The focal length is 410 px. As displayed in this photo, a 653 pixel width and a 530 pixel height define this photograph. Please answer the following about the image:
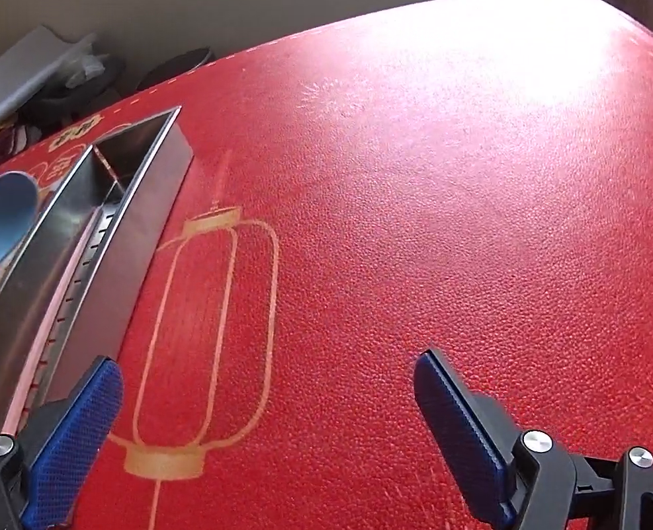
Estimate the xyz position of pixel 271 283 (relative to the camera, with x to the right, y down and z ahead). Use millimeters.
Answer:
(-26, 9, 191)

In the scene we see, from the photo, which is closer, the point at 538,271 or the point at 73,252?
the point at 538,271

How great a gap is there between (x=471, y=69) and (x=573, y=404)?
0.830 ft

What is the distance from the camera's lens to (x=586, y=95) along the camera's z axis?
221 millimetres

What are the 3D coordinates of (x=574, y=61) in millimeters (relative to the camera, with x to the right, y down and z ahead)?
(204, -155, 251)

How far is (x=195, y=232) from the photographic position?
0.764 ft

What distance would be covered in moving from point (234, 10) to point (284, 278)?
1.11m

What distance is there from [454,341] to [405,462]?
0.160 ft

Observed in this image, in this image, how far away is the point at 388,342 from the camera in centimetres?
15.6

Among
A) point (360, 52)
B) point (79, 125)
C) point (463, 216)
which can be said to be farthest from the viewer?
point (79, 125)

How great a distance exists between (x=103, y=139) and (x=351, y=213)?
221 mm

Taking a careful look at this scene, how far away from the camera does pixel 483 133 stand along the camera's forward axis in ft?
0.73

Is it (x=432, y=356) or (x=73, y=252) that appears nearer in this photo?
(x=432, y=356)

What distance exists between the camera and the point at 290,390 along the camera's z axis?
0.15 meters

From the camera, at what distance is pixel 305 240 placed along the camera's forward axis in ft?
0.67

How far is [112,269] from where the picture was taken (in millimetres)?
186

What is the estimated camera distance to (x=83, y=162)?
0.903 feet

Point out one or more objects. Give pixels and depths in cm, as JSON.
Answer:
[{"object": "red printed cloth", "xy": [470, 213], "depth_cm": 18.6}, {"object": "tray", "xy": [133, 239], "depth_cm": 20.8}]
